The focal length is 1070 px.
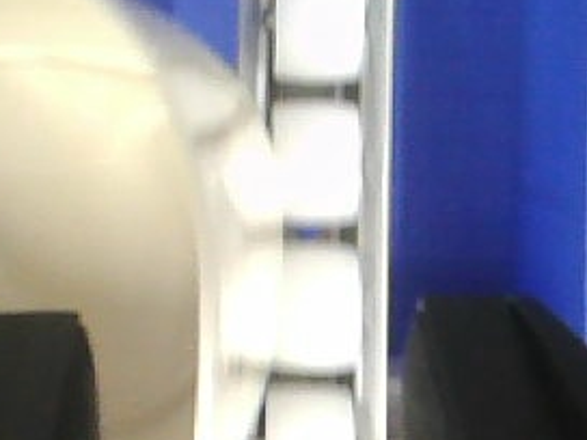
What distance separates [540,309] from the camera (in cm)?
11.7

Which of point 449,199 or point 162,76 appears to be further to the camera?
point 449,199

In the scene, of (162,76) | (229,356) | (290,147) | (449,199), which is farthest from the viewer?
(449,199)

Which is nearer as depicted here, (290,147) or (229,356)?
(229,356)

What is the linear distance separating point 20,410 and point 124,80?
16.9cm

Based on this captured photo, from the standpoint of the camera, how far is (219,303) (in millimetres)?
165

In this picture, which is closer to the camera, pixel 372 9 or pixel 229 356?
pixel 229 356

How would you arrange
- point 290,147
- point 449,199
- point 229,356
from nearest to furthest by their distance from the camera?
point 229,356, point 290,147, point 449,199

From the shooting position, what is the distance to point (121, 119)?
26.3 centimetres

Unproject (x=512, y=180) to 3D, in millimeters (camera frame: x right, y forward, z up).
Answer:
(155, 768, 29)

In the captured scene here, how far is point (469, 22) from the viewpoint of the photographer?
2.153ft

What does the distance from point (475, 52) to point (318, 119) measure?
44.1cm

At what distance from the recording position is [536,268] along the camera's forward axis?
0.73m

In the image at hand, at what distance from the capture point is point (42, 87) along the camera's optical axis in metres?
0.26

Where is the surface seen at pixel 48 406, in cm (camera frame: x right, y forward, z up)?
(-2.2, 9.8, -1.7)

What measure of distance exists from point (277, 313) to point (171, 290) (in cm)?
2.8

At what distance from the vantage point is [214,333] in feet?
0.51

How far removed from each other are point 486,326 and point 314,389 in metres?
0.16

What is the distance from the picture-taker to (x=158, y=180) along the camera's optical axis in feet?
0.87

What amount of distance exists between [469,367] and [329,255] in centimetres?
15.6

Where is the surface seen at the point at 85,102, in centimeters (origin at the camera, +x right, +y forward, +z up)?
(-5.2, 26.3, 2.9)

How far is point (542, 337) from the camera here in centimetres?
10.7

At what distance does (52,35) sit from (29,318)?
0.454 ft
